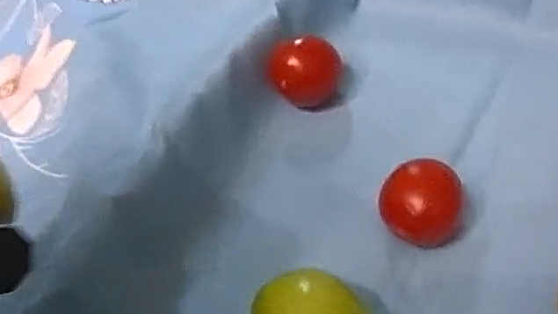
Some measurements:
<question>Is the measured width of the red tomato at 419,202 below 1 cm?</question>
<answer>no</answer>
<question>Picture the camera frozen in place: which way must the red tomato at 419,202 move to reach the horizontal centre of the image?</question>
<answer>left</answer>
